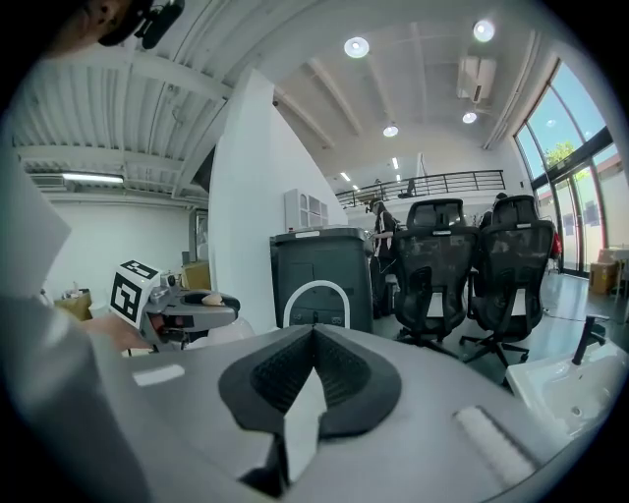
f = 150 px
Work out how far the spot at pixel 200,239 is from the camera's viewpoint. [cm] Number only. 187.4
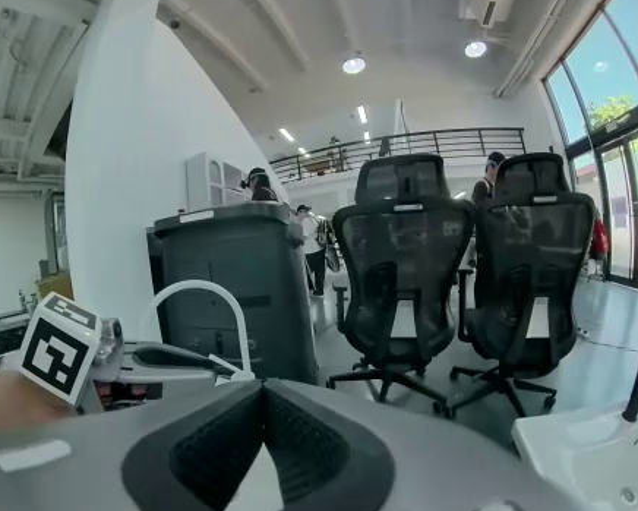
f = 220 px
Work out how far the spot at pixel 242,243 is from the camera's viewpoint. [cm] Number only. 67.5
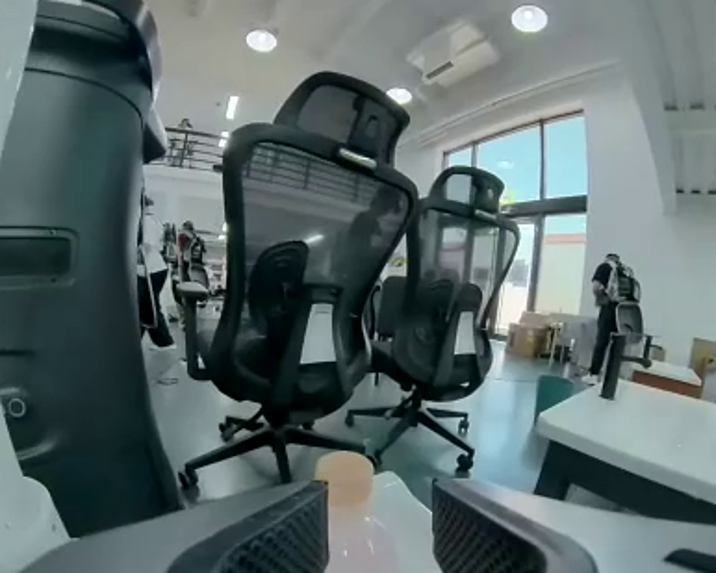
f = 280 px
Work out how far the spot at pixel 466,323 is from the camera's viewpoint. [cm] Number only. 94.3
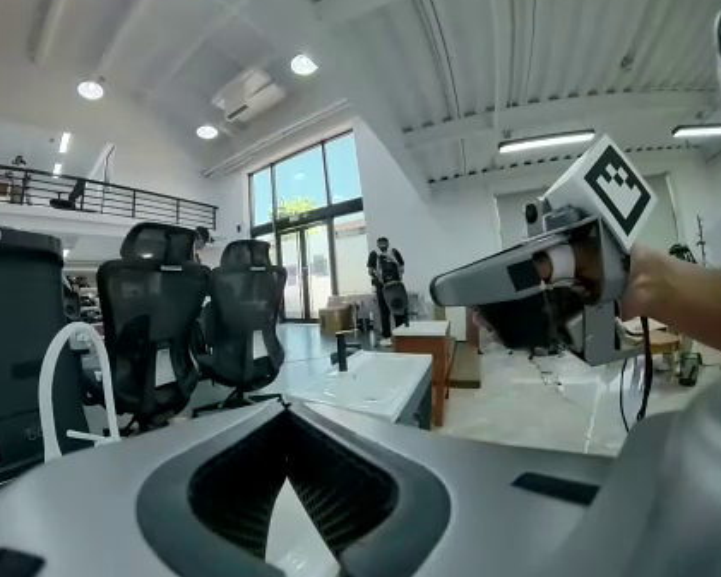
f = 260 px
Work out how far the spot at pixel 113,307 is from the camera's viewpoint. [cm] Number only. 63.8
